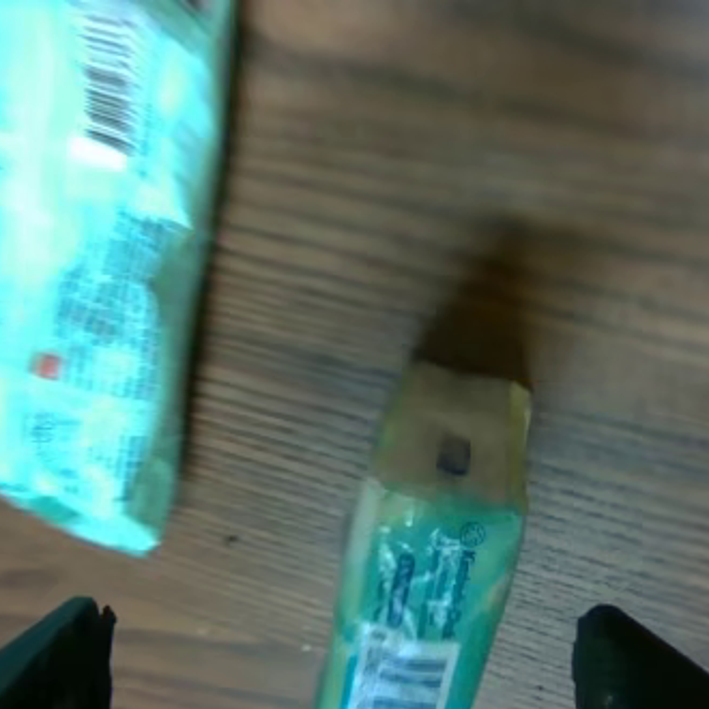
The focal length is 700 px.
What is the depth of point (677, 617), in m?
0.157
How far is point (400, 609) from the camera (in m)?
0.112
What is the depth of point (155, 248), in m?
0.136
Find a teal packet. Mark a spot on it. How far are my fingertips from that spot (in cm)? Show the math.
Where the fingertips would meet: pixel (359, 639), depth ≈ 9.5 cm
Teal packet: pixel (437, 527), depth ≈ 10.5 cm
Forward = object depth - fingertip depth = 10.5 - 9.5 = 1.0 cm
Right of the fingertips ≈ 1.2 cm
Down from the fingertips ≈ -1.3 cm
Straight-line distance = sqrt(forward^2 + right^2 + down^2) = sqrt(1.0^2 + 1.2^2 + (-1.3)^2) = 2.0 cm
